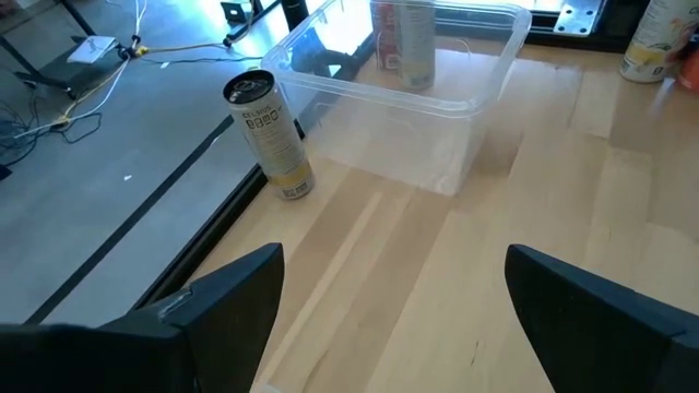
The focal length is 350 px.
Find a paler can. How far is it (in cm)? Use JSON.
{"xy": [416, 37], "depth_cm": 48.1}
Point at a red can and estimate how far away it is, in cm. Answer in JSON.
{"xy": [387, 22], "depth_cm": 48.9}
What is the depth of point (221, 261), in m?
0.421
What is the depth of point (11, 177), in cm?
213.3
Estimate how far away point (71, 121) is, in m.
2.408
